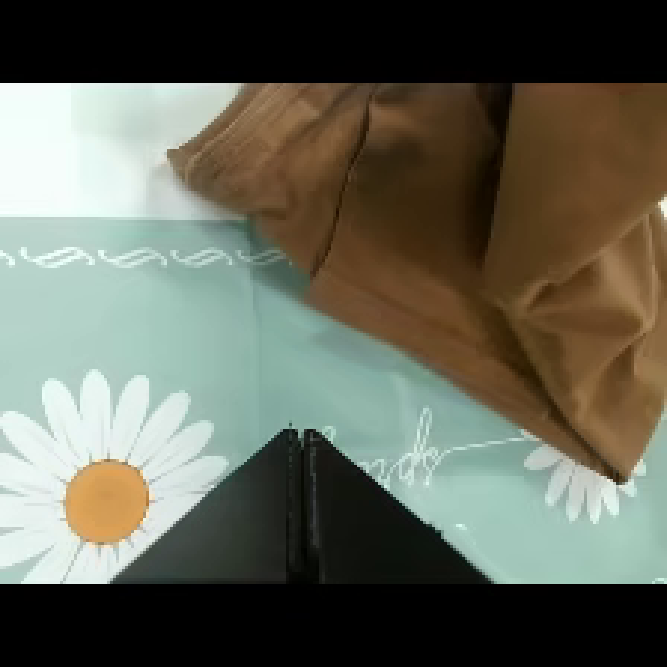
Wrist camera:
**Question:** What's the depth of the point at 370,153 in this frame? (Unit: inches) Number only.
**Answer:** 15.9

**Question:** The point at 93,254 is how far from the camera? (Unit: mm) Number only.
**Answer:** 334

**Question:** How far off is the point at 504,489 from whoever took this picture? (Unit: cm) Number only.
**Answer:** 43.6

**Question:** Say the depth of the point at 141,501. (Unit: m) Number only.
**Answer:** 0.333

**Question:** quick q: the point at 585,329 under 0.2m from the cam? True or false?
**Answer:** false

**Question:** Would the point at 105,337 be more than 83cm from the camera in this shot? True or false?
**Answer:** false

